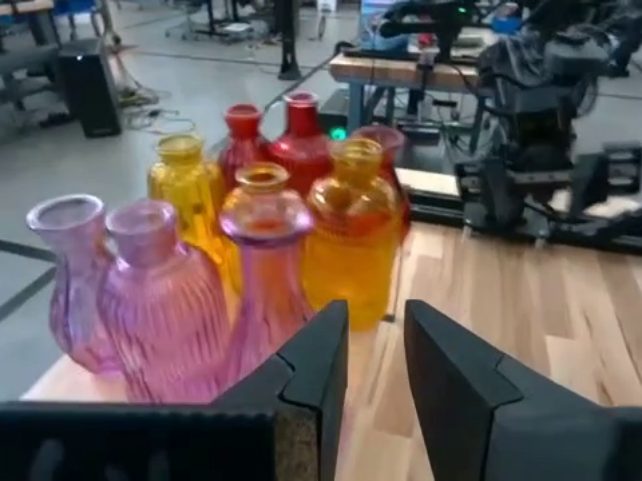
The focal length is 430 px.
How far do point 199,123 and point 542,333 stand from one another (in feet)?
11.394

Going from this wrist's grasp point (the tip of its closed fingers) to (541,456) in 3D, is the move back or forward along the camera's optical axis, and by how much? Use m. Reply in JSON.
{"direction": "back", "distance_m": 0.062}

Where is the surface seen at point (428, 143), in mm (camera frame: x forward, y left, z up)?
(2678, -675, 605)

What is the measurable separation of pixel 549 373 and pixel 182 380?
1.298 feet

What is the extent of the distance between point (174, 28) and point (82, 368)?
6.383 m

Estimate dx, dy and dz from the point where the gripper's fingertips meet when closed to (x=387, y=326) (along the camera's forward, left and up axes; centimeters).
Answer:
(40.6, -6.4, -8.3)

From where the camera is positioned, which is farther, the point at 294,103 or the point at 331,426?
the point at 294,103

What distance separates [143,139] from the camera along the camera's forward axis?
3297 millimetres

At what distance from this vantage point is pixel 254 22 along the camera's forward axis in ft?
18.207

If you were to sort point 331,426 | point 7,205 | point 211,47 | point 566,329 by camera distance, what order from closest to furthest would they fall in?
point 331,426 < point 566,329 < point 7,205 < point 211,47

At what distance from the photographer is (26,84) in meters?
3.647

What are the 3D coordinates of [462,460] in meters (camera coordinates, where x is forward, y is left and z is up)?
(0.068, -0.023, -0.036)

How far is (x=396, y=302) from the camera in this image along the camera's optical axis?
0.547 m

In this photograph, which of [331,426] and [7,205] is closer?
[331,426]

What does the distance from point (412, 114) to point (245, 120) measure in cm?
265.3

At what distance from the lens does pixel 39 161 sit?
3004 mm

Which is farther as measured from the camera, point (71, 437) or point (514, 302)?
point (514, 302)

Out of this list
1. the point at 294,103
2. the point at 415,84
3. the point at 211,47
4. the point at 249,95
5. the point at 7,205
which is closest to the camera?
the point at 294,103

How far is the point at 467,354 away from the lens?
73 mm

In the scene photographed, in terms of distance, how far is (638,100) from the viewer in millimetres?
4244

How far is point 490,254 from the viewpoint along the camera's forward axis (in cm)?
62.9

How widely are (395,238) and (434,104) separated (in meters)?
3.360

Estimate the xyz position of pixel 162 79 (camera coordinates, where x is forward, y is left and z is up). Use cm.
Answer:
(455.9, 163.0, 166.6)

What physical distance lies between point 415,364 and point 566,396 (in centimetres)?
3.6

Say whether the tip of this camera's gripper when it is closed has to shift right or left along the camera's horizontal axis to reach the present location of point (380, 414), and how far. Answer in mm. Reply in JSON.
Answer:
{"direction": "right", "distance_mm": 43}

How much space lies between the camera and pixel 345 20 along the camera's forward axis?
5.208m

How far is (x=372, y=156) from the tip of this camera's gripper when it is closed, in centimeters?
17.4
